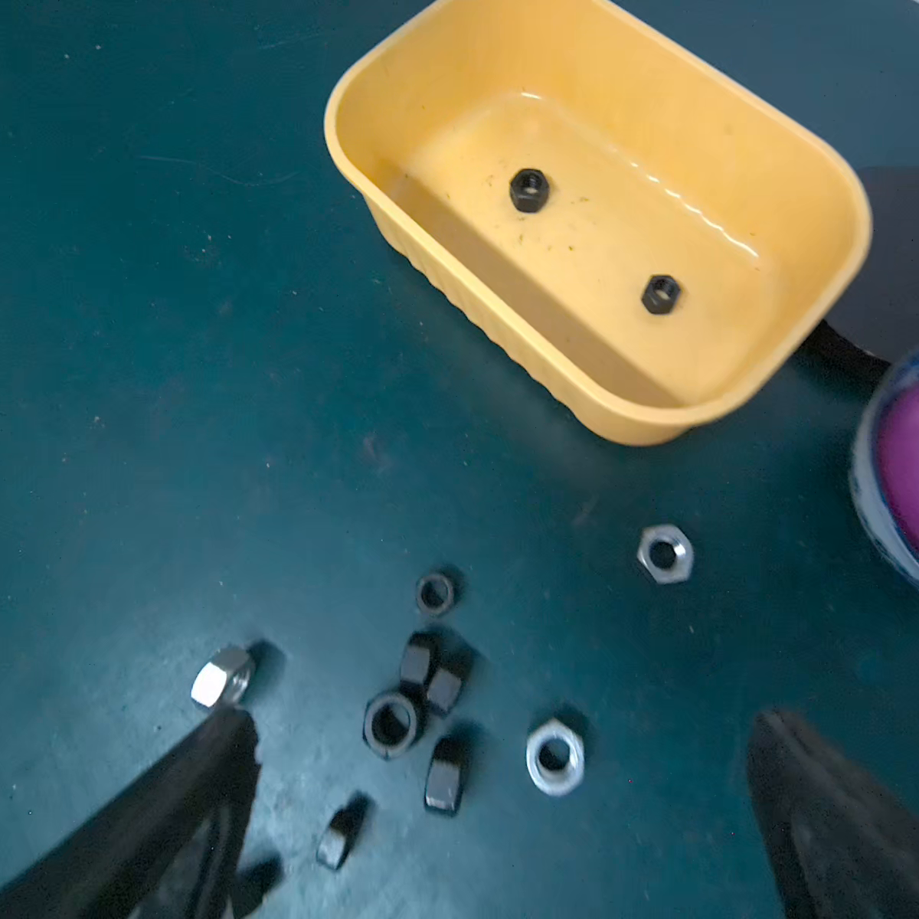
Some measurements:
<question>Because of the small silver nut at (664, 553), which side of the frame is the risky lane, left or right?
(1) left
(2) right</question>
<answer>2</answer>
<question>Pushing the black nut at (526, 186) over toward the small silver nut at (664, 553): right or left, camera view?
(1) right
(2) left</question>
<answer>1</answer>
